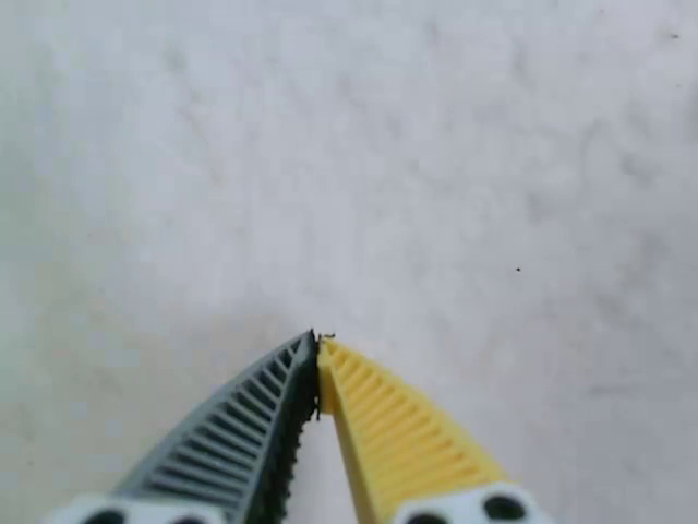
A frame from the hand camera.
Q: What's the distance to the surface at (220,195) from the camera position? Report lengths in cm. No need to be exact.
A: 16 cm from the camera.
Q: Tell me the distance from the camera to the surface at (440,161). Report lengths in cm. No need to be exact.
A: Its depth is about 15 cm.
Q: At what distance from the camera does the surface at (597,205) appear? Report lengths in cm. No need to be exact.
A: The surface at (597,205) sits about 15 cm away.
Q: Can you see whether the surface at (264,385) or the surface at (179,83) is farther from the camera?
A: Probably the surface at (179,83).
